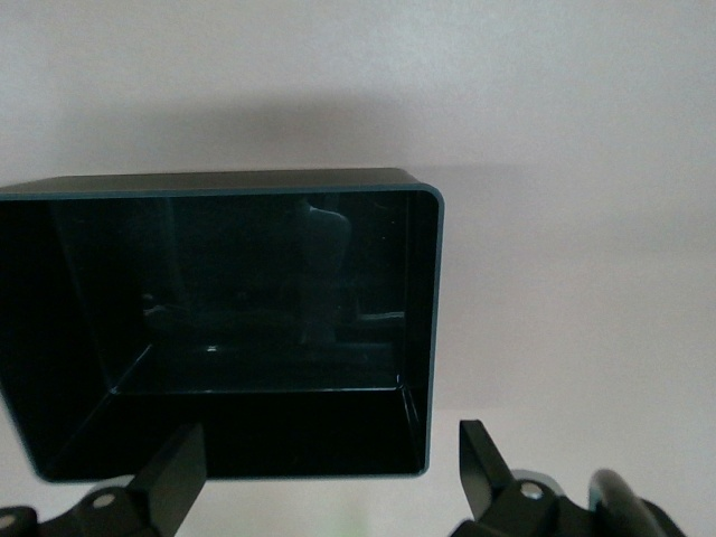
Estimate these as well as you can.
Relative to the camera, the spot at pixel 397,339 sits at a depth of 42.4 centimetres.
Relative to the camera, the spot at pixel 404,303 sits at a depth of 40.7 centimetres.
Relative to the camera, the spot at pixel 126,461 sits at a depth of 37.1 centimetres.
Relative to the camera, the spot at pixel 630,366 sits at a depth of 43.6 centimetres.
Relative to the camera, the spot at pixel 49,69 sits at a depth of 32.9 centimetres.
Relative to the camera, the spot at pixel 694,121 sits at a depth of 34.3 centimetres.
